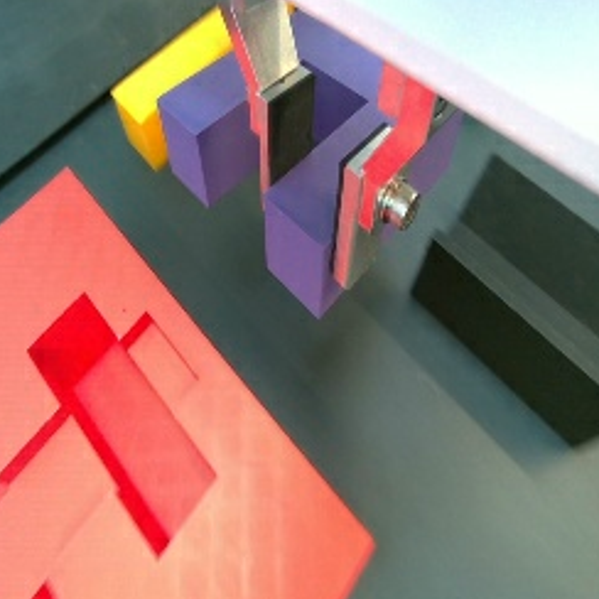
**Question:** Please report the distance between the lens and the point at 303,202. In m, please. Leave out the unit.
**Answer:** 0.152

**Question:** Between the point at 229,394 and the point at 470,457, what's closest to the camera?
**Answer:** point at 229,394

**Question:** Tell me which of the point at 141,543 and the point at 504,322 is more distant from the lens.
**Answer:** point at 504,322

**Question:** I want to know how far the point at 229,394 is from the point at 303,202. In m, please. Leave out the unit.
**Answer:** 0.076

